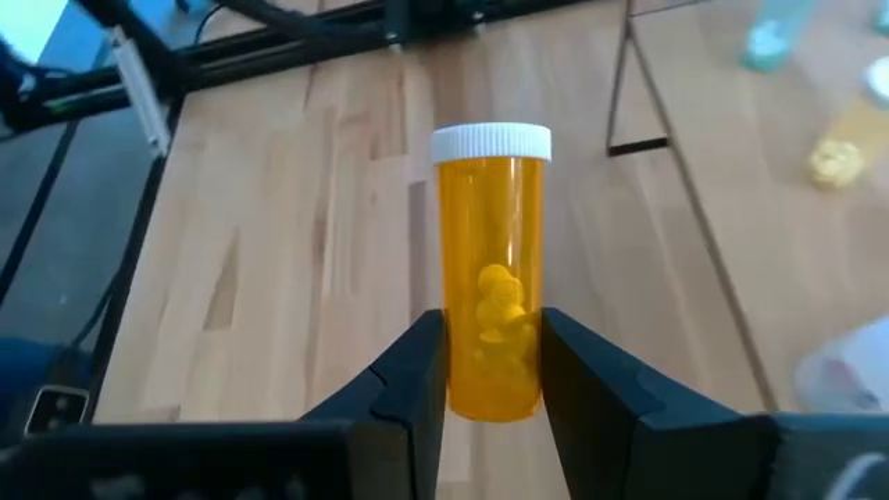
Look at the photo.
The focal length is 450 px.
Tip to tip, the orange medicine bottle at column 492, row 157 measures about 6.2 centimetres.
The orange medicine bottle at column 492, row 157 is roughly 2.1 centimetres across.
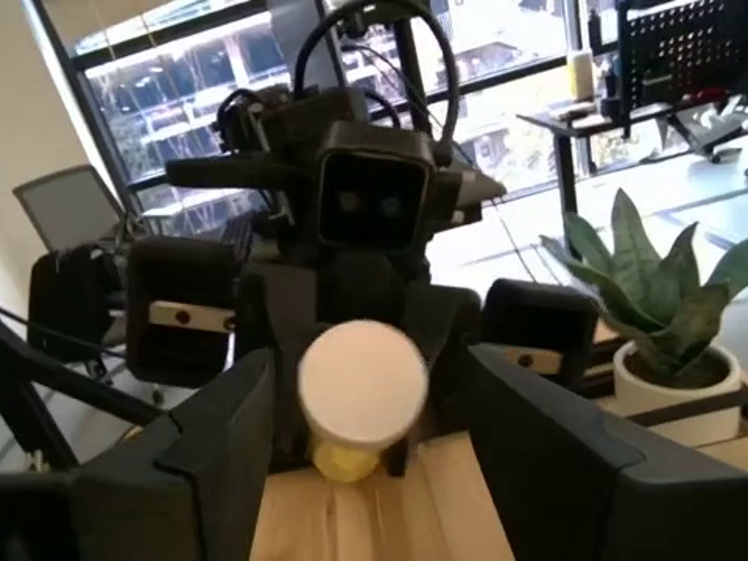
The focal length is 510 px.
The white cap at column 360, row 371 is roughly 2.7 centimetres across.
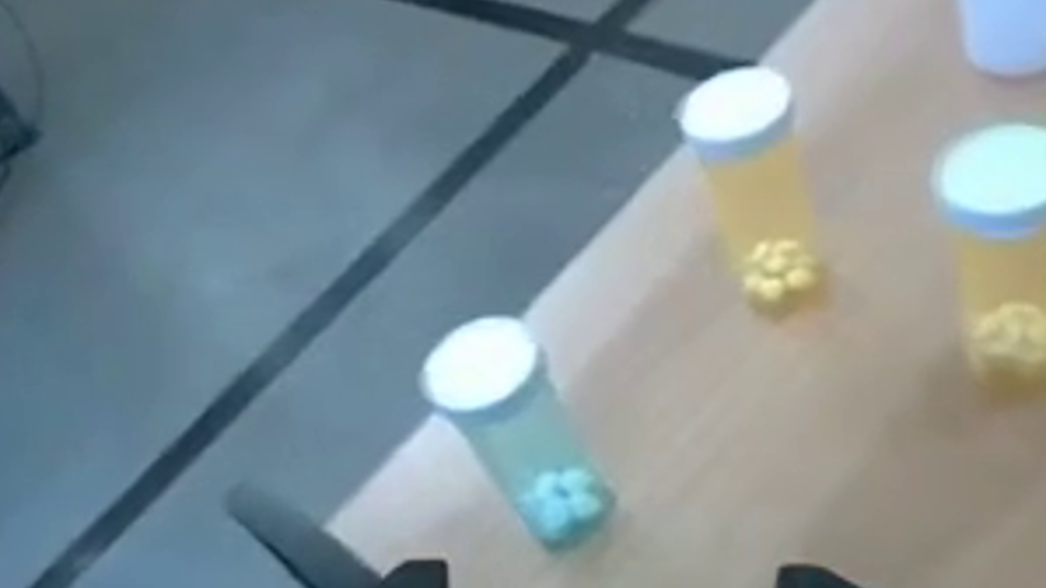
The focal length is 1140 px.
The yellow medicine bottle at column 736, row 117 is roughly 2.3 centimetres across.
